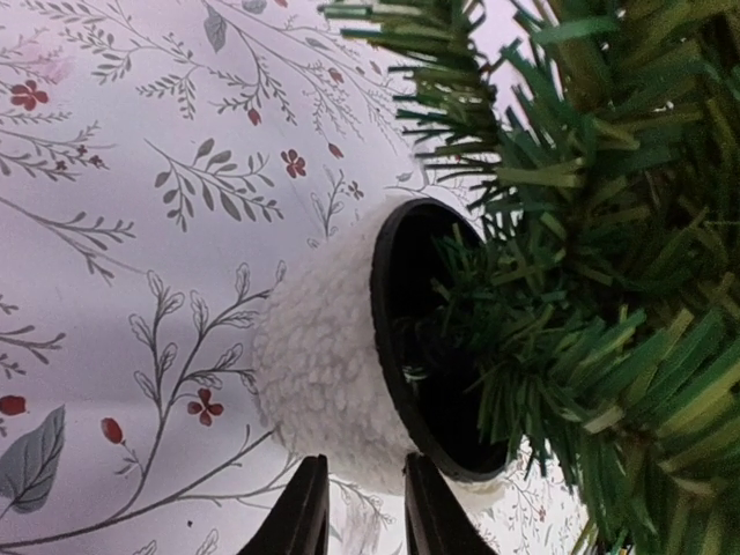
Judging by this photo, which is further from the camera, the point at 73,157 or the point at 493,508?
the point at 493,508

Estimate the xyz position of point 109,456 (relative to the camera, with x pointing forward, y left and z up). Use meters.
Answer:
(0.088, 0.074, -0.053)

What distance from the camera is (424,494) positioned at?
72 millimetres

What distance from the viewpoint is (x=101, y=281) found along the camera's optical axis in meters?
0.104

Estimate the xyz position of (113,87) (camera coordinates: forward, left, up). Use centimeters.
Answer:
(12.2, 10.0, 7.3)

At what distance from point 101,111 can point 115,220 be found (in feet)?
0.150

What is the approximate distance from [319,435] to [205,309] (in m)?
0.058

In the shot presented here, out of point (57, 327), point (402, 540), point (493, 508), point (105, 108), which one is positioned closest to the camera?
point (57, 327)

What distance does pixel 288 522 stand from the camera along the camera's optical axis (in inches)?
2.48

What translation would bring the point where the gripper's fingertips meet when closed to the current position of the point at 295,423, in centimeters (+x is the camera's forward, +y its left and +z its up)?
(3.1, 2.4, 0.1)

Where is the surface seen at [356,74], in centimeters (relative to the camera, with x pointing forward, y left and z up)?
(27.8, 0.8, 15.2)

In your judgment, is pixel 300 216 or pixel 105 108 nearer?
pixel 105 108

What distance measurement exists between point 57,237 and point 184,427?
0.072m

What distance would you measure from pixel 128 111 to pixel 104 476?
0.129 meters

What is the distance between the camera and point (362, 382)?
0.098 meters

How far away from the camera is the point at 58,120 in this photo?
0.102 meters

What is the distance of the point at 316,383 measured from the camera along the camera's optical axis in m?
0.111

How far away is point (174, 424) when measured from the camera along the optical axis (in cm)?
10.8

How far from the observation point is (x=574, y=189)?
0.068 m

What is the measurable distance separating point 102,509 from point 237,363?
69mm

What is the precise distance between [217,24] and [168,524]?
231 millimetres

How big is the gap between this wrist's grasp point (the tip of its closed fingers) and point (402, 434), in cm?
1.4

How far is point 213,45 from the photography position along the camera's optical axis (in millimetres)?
171

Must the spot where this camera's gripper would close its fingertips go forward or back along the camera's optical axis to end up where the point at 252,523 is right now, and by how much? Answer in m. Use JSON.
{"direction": "forward", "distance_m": 0.020}

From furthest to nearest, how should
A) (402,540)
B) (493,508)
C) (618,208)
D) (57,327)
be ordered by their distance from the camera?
(493,508)
(402,540)
(57,327)
(618,208)

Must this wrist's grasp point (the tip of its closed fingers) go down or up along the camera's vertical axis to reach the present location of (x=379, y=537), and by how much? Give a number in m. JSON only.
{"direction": "down", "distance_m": 0.068}

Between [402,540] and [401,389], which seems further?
[402,540]
